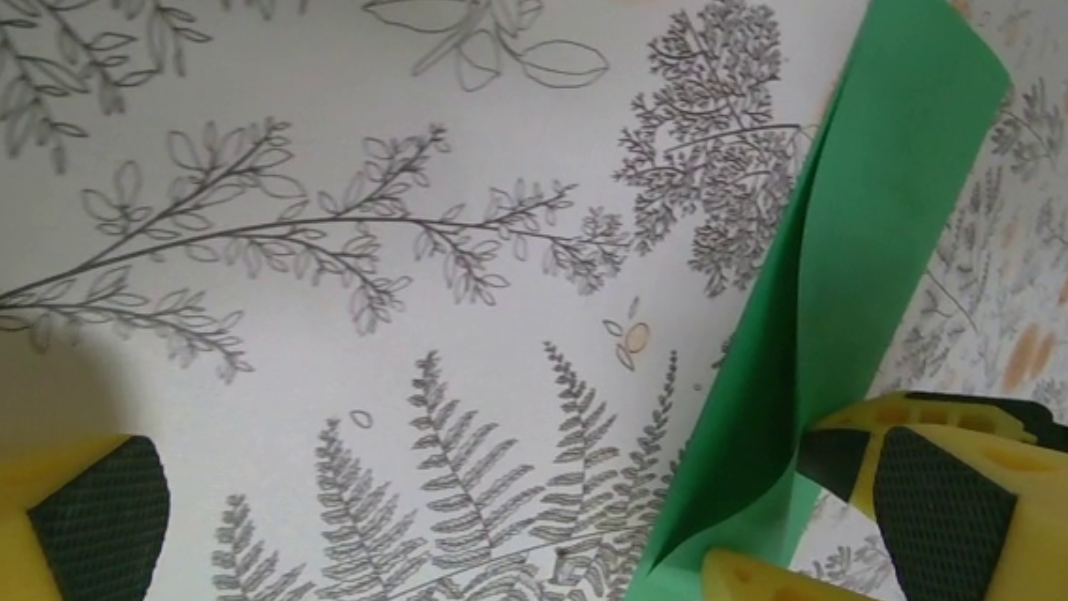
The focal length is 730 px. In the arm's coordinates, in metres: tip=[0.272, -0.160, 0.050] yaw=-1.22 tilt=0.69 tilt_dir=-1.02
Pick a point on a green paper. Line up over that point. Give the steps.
Green paper: pixel (920, 89)
Where the gripper would land: (376, 349)
Offset right in the picture ≈ 0.182 m
Offset up in the picture ≈ 0.021 m
Picture right, in the arm's axes = (cos(yaw), sin(yaw)) = (cos(-1.22), sin(-1.22)) = (0.344, -0.939)
Picture up, in the arm's axes = (-sin(yaw), cos(yaw)) = (0.939, 0.344)
Move = offset right * picture right + offset up * picture up = 0.182 * (0.344, -0.939) + 0.021 * (0.939, 0.344) = (0.082, -0.164) m
Target = tip + move = (0.272, -0.160) + (0.082, -0.164) = (0.354, -0.324) m
Length of the move = sqrt(0.082^2 + (-0.164)^2) = 0.183 m
Lined up to begin with (within 0.02 m)? 0.183 >= 0.02, so no
